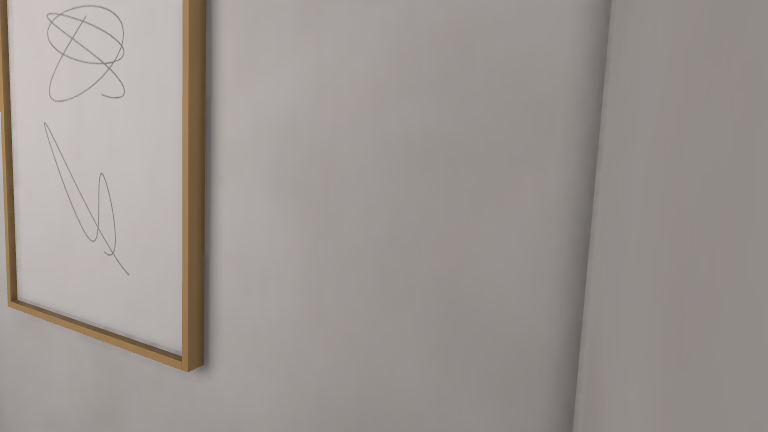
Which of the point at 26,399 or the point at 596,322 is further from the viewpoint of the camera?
the point at 26,399

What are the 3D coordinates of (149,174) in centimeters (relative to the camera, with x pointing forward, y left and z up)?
(70.4, 43.0, 7.6)

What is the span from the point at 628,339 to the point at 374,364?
17.48 inches

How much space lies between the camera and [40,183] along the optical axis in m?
0.871

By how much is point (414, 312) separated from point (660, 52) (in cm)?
42.8

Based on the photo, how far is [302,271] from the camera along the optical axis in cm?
59.3

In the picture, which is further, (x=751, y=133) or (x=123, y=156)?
(x=123, y=156)

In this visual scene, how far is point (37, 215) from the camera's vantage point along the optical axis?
0.885 metres

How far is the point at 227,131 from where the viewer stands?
0.645 m

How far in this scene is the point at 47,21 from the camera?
82.2cm

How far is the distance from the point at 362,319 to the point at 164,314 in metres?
0.406

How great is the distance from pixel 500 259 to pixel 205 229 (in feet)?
1.663

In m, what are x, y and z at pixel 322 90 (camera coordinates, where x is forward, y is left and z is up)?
(0.559, 0.090, 0.183)

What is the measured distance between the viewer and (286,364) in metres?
0.617

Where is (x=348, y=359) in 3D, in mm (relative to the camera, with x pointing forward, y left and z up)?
(566, 52, -211)

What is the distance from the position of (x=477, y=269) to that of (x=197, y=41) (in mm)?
578

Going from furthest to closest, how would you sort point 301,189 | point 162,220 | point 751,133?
point 162,220, point 301,189, point 751,133

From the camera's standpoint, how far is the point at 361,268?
547 mm

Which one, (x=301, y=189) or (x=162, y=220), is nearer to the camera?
(x=301, y=189)

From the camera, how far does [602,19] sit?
404 millimetres

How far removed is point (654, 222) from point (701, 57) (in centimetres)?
5.2

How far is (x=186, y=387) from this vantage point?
727mm

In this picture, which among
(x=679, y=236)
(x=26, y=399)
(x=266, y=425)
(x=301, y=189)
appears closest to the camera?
(x=679, y=236)
